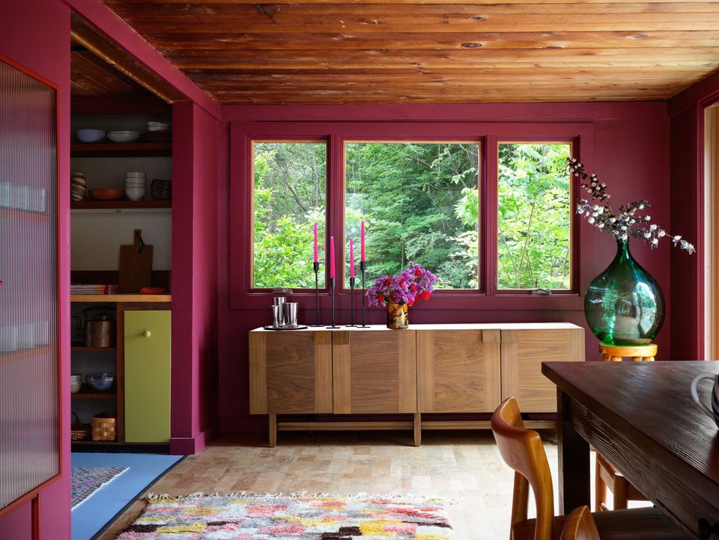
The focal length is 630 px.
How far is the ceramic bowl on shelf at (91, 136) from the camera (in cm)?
428.1
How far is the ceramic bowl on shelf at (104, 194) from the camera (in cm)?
432.8
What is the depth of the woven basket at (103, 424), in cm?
407.8
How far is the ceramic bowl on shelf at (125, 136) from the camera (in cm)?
425.0
